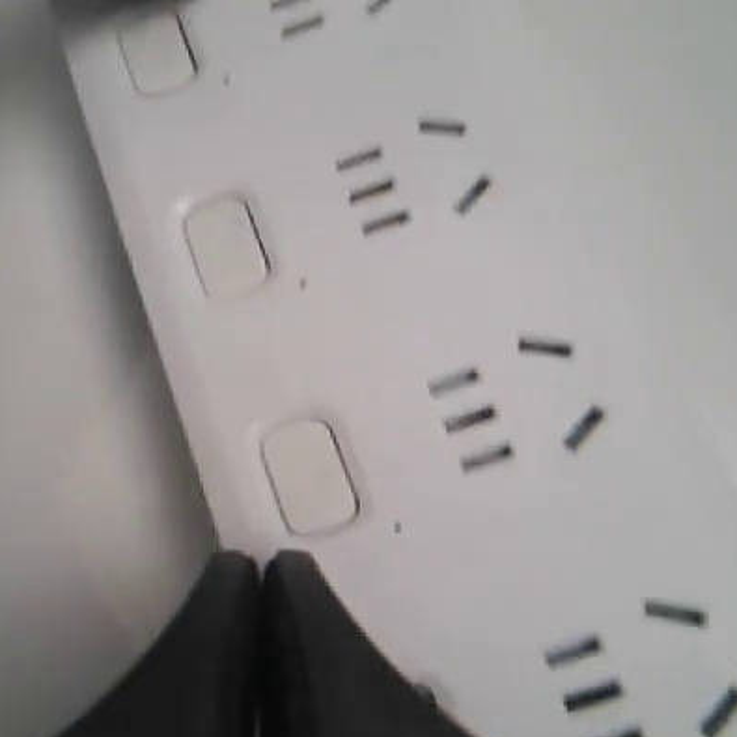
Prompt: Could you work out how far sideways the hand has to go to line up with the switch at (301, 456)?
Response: 0.7cm to the right

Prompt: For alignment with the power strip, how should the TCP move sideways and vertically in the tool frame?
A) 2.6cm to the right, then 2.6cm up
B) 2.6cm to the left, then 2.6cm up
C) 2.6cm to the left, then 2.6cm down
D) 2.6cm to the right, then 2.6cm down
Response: A

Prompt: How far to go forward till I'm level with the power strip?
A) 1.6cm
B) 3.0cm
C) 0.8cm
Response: B

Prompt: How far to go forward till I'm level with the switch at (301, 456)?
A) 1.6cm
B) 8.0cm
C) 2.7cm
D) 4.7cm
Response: C

